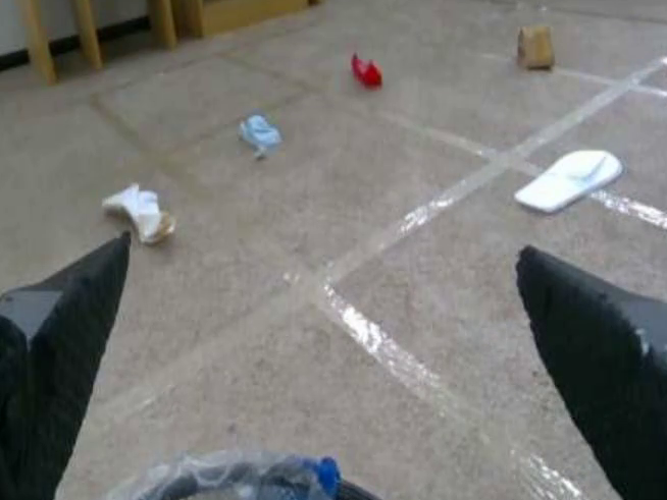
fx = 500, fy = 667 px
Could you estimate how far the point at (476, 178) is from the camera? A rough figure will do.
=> The point at (476, 178) sits about 108 centimetres away.
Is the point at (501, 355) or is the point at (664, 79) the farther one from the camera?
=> I'd go with the point at (664, 79).
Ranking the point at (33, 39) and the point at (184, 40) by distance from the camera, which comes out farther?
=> the point at (184, 40)
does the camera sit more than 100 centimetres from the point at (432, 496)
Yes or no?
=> no
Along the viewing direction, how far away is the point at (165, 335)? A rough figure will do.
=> Close to 76 centimetres.
